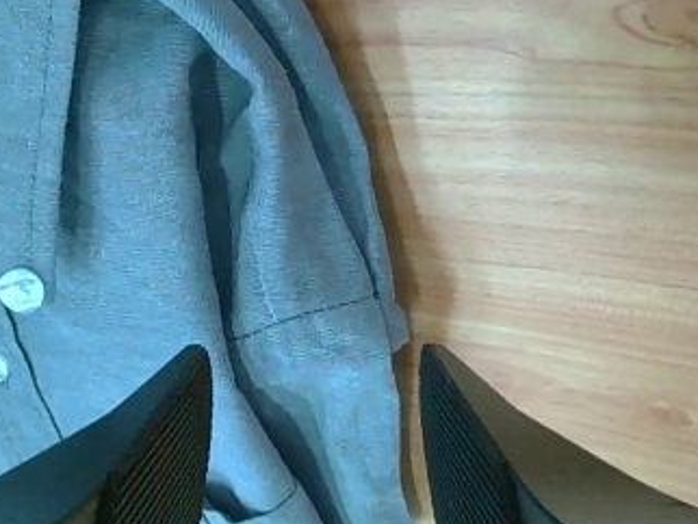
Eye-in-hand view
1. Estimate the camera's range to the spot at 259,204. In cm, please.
19.9 cm.
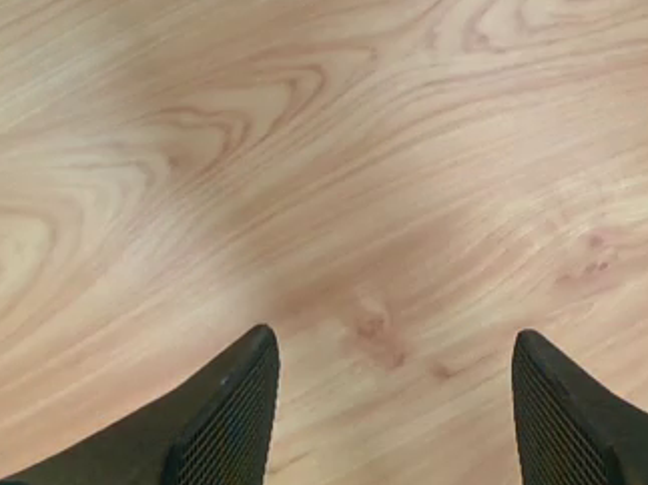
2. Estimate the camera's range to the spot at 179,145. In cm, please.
25.9 cm.
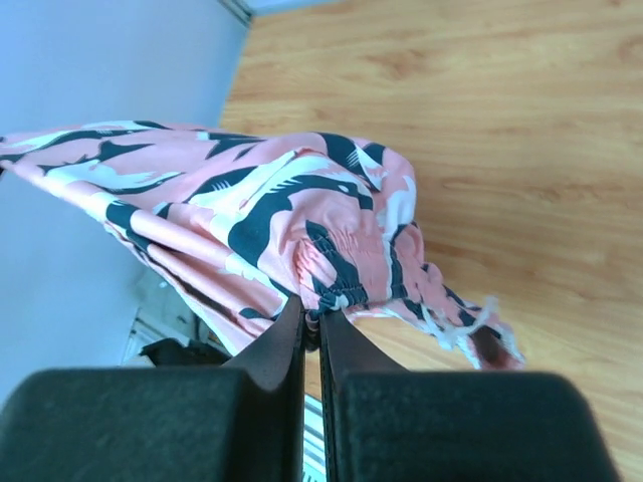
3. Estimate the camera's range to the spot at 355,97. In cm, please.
68.0 cm.
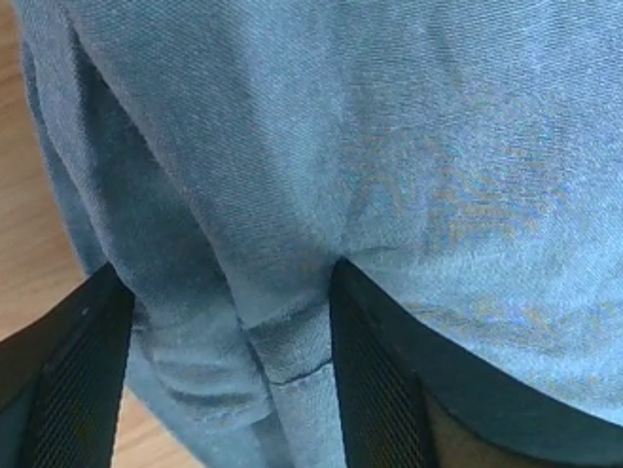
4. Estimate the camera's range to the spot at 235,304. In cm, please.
14.8 cm.
